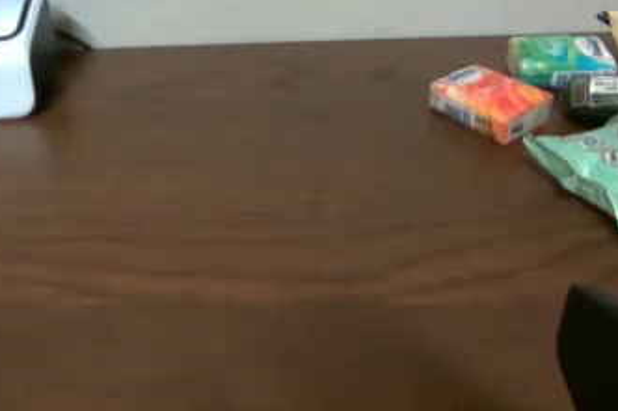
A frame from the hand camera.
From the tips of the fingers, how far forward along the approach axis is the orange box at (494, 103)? 12.9 in.
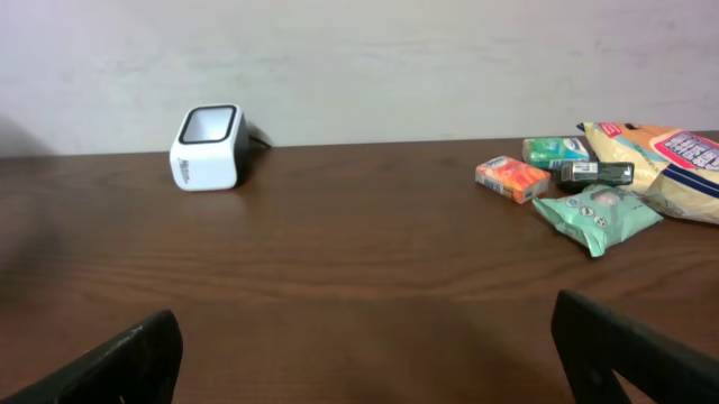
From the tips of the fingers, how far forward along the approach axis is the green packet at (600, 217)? 9.5 in.
